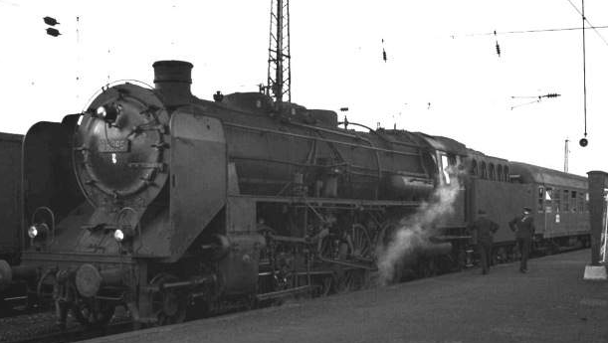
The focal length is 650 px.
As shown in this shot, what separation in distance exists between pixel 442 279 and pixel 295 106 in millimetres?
4931

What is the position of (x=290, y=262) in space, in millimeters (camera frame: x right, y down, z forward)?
(-236, 1552, 11003)

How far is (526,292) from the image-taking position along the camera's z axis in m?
11.3

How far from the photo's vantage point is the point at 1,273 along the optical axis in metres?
8.69

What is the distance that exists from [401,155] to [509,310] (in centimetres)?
641

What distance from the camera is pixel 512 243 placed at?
67.8ft

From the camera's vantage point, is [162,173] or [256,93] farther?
[256,93]

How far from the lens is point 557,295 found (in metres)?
10.9

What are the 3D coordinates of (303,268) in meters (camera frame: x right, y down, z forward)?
(-0.02, 1.70, 11.33)

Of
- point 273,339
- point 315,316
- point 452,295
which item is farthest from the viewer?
point 452,295

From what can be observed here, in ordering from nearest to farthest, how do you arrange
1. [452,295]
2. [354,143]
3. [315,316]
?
[315,316] < [452,295] < [354,143]

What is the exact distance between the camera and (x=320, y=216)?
11.6 meters

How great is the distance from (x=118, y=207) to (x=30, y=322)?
2970mm

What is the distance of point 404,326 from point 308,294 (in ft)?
12.7

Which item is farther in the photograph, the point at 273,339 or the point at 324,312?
the point at 324,312

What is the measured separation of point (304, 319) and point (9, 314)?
5948mm

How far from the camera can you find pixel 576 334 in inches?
297

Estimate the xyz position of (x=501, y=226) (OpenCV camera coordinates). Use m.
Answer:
(5.78, 1.61, 19.13)

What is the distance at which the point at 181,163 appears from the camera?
8640mm

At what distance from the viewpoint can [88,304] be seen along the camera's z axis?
8.98 m

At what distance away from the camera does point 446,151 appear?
1657 cm

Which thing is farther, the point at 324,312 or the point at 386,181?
the point at 386,181

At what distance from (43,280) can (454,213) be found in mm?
10524
